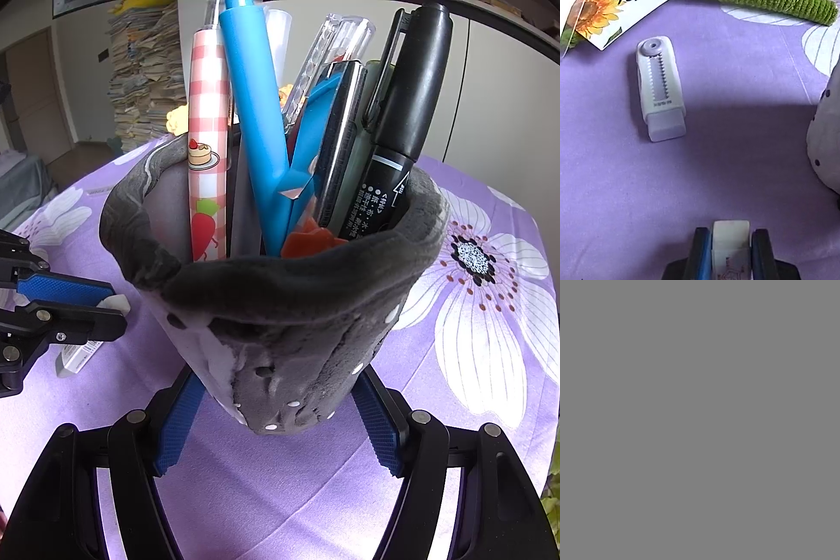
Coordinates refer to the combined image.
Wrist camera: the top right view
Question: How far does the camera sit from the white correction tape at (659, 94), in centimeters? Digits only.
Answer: 17

